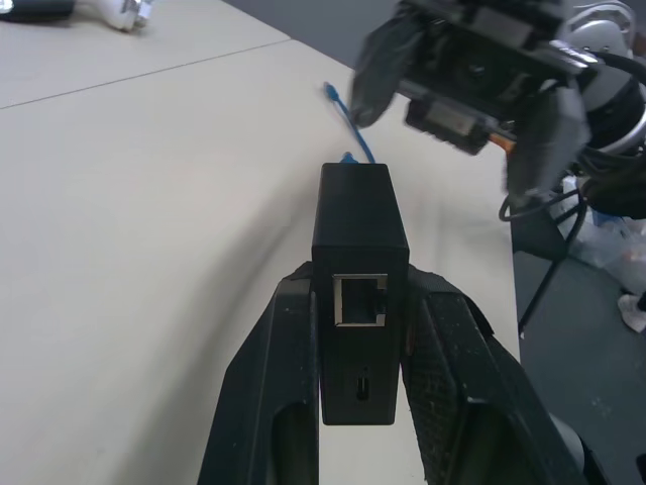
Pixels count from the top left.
Query: which one is more distant pixel 423,420 or pixel 134,459
Use a full sentence.
Result: Comparing pixel 134,459 and pixel 423,420, the more distant object is pixel 134,459.
Query: Depth-wise, pixel 286,251 or pixel 339,303: which comes first? Use a full sentence.
Result: Comparing pixel 286,251 and pixel 339,303, the smaller distance from the camera belongs to pixel 339,303.
Query: Does the camera see pixel 474,27 at a greater distance than pixel 446,221? Reply YES or NO.
Result: NO
Query: depth from camera for pixel 293,335
I need it in cm. Use a full sentence.
Result: The camera sees pixel 293,335 at a depth of 6.8cm.
